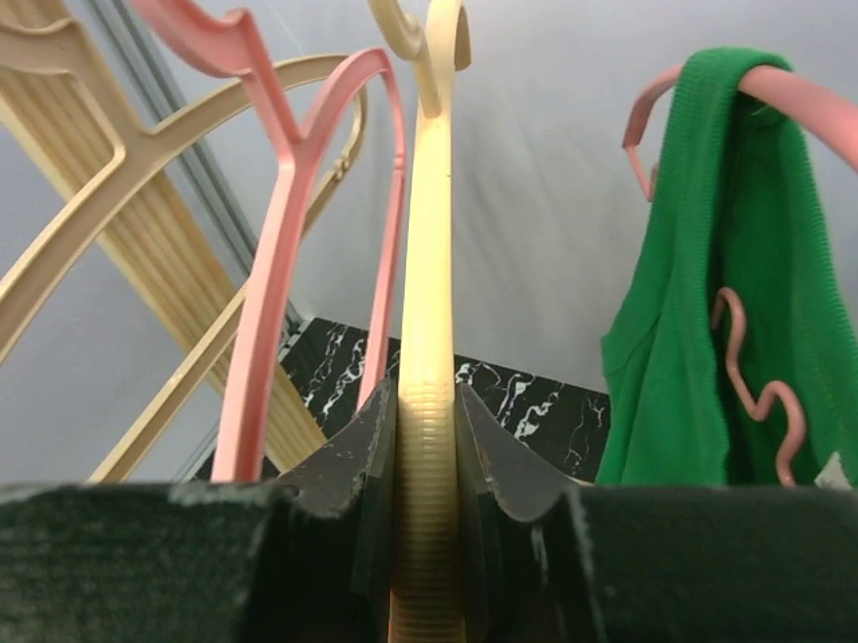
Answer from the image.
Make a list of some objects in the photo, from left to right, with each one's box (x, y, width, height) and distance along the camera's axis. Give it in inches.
- beige plastic hanger: [0, 20, 366, 461], 7.9 in
- beige plastic hanger: [0, 0, 324, 472], 10.9 in
- pink plastic hanger: [133, 0, 273, 481], 6.5 in
- beige plastic hanger: [370, 0, 101, 643], 4.0 in
- green cloth: [597, 48, 261, 437], 7.5 in
- pink plastic hanger: [622, 66, 236, 135], 5.0 in
- pink plastic hanger: [712, 287, 94, 199], 7.6 in

